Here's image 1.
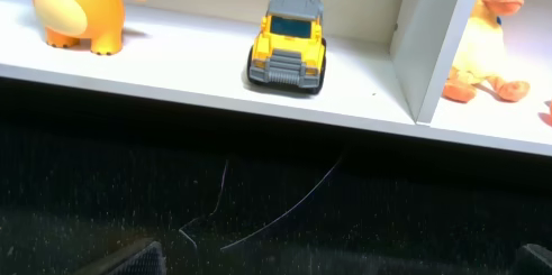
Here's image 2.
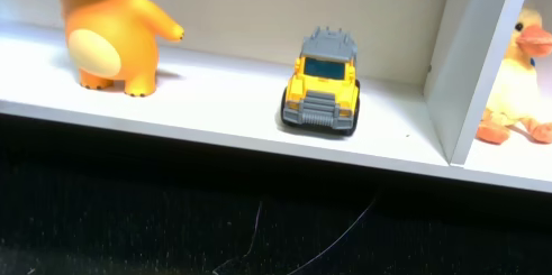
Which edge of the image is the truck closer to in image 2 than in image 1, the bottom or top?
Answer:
bottom
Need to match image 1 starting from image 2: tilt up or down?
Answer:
down
